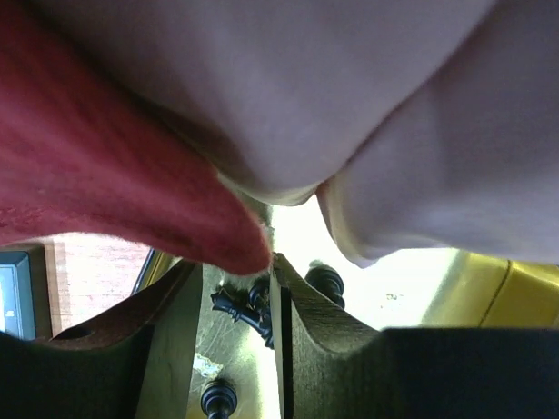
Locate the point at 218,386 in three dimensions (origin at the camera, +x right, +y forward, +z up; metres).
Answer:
(-0.032, 0.203, -0.093)

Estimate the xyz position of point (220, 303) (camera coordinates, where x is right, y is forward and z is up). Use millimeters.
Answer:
(-29, 191, -46)

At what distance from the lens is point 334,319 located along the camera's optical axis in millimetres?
84

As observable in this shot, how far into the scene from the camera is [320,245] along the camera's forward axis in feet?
0.67

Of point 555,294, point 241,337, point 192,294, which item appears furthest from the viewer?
point 241,337

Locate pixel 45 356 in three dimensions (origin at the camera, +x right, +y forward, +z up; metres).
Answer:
(-0.025, 0.040, -0.016)

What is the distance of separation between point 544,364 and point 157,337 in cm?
6.5

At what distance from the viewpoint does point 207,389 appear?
0.20 meters

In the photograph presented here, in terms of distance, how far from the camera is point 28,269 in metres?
0.18

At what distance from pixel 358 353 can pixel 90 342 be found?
0.05m

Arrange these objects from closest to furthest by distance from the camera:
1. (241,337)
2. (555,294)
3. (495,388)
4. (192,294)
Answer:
(495,388)
(192,294)
(555,294)
(241,337)

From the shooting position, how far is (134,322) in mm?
78

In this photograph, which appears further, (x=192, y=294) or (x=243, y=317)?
(x=243, y=317)

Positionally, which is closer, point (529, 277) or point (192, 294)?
point (192, 294)

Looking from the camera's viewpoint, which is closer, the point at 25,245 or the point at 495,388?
the point at 495,388

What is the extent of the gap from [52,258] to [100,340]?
0.16 meters

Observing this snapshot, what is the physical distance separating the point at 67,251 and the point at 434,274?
191 millimetres

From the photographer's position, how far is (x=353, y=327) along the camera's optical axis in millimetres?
79

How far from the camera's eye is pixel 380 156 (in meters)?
0.09

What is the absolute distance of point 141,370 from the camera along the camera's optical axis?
66mm

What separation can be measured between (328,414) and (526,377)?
31 mm

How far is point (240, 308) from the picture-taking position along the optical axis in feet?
0.63
